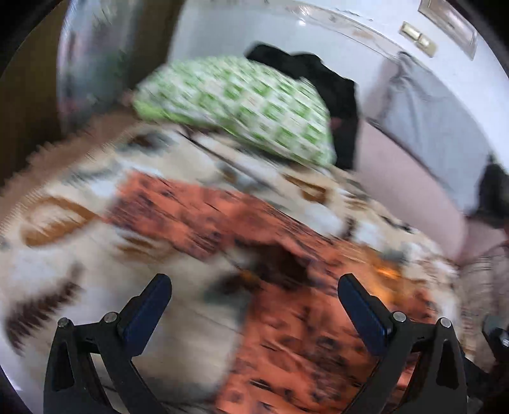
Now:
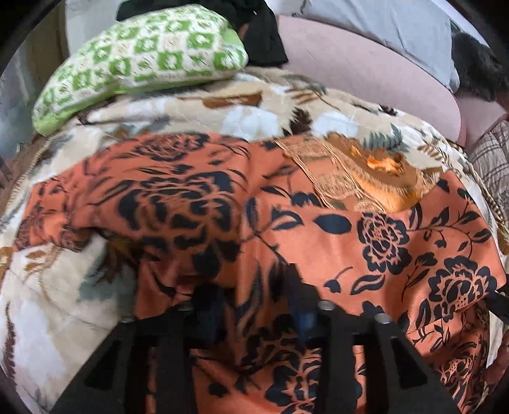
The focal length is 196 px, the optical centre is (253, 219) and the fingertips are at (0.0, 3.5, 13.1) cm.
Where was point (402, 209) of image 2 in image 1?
[390, 303]
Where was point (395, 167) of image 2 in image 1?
[394, 276]
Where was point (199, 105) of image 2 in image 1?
[294, 190]
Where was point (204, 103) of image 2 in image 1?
[297, 190]
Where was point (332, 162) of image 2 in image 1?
[361, 266]
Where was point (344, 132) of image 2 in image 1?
[372, 244]
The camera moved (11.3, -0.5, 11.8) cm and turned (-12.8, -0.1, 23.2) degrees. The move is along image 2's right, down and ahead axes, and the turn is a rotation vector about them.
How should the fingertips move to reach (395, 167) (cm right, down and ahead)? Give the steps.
In image 1: (394, 276)
Lens distortion: too large to triangulate
Depth by eye ~ 21.8 cm
Right of the camera ~ 20.3 cm
Down from the camera ~ -7.3 cm
From the fingertips = (right, down, depth) - fingertips = (20.3, -7.3, 21.8) - (0.0, 3.5, 13.1) = (20.3, -10.8, 8.7) cm
Is that point where the fingertips would close? no
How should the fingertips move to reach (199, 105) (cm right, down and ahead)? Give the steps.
In image 1: (294, 190)
Lens distortion: too large to triangulate
Depth by eye ~ 22.5 cm
Right of the camera ~ -7.2 cm
Down from the camera ~ -15.3 cm
From the fingertips = (right, down, depth) - fingertips = (-7.2, -15.3, 22.5) - (0.0, 3.5, 13.1) = (-7.2, -18.8, 9.4) cm
Is that point where the fingertips would close? no
